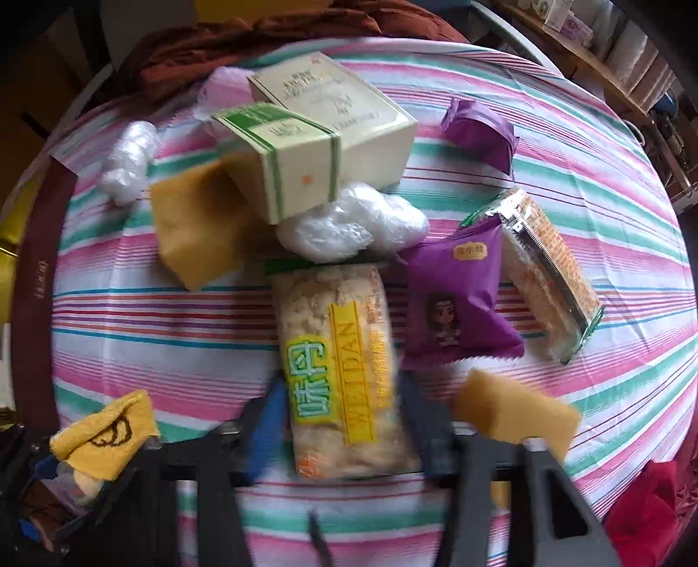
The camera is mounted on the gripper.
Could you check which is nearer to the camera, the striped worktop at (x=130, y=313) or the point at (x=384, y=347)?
The point at (x=384, y=347).
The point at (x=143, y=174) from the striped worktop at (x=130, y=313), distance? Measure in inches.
4.0 in.
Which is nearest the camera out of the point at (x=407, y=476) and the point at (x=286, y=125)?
The point at (x=286, y=125).
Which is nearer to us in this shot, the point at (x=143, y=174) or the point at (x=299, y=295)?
The point at (x=299, y=295).
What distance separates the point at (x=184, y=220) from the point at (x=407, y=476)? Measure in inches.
6.5 in.
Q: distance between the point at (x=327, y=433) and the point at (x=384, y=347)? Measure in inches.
1.6 in.
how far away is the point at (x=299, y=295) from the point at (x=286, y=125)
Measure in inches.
2.7 in.
